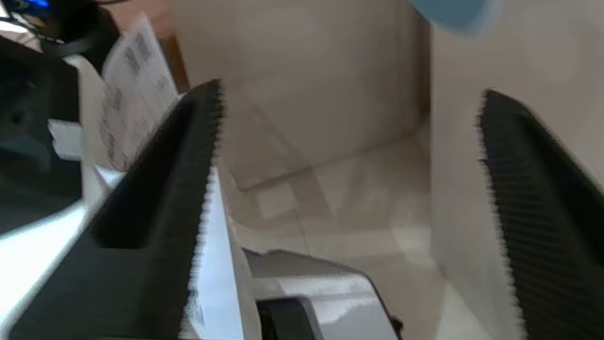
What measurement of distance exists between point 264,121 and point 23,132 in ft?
2.643

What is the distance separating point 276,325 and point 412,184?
482 millimetres

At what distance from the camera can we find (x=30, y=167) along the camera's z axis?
0.207 metres

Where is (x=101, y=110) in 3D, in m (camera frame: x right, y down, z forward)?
(-0.105, -0.031, 0.268)

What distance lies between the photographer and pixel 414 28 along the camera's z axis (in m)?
0.965

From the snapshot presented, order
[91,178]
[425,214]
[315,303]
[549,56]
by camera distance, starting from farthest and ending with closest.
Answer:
[425,214]
[315,303]
[549,56]
[91,178]

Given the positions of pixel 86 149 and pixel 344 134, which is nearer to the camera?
pixel 86 149

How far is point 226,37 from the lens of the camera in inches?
33.68

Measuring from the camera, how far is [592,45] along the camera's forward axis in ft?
0.944

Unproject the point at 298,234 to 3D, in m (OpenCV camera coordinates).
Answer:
(-0.007, 0.130, 1.081)

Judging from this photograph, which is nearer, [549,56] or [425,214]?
[549,56]

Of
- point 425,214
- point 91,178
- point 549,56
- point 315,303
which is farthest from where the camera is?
point 425,214

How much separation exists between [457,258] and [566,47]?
56.5 cm

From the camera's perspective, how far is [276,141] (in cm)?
107.3

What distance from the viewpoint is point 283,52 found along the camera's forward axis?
914 mm

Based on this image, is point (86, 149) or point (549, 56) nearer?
point (86, 149)

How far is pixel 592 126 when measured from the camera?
32.7 centimetres

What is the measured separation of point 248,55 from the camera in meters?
0.896

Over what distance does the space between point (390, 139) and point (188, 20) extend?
54.4 centimetres

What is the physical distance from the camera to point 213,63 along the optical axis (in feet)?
2.901

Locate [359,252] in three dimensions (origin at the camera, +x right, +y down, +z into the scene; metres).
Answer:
(0.112, 0.159, 1.027)

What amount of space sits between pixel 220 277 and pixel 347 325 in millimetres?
497
